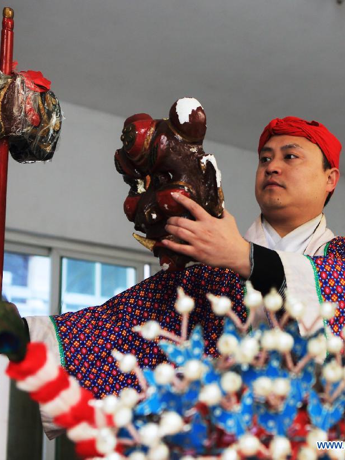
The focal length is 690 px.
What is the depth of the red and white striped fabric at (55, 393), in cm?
64.4
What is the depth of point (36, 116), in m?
1.24
